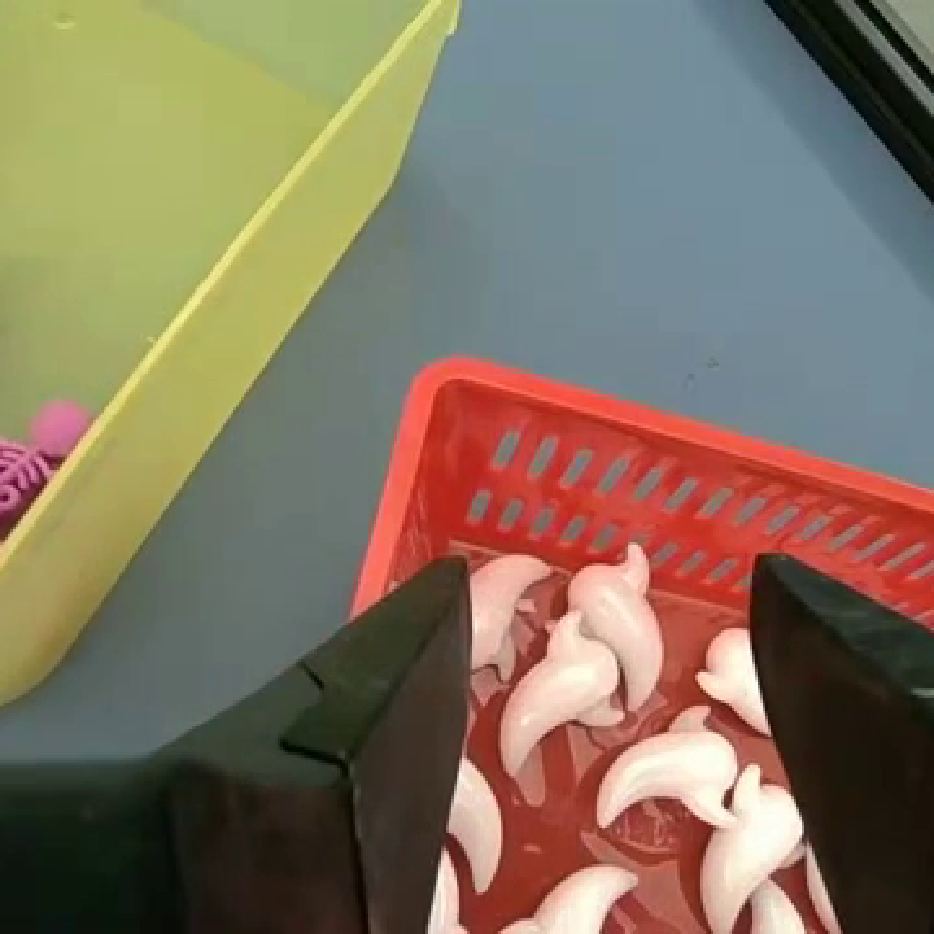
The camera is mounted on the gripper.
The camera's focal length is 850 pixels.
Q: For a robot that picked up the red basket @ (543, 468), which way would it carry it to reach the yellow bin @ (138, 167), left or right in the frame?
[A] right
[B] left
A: [B] left
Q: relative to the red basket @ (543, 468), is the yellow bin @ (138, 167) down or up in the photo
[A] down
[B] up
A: [B] up
